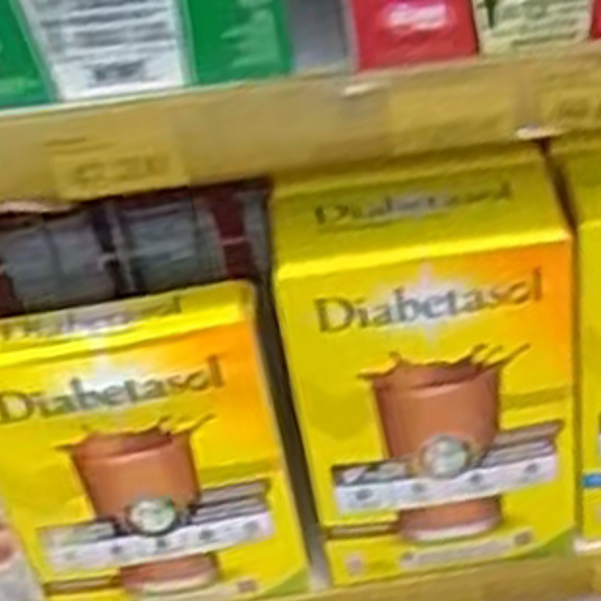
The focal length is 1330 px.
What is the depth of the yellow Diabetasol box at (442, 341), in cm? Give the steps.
Opposite edges: (425, 159), (425, 571)
Physical size ≈ 21.4 cm
Size in the image = 571 − 159 = 412 px
Distance from the camera = focal length × physical size / size in the image = 1330 × 21.4 / 412 = 69.1 cm
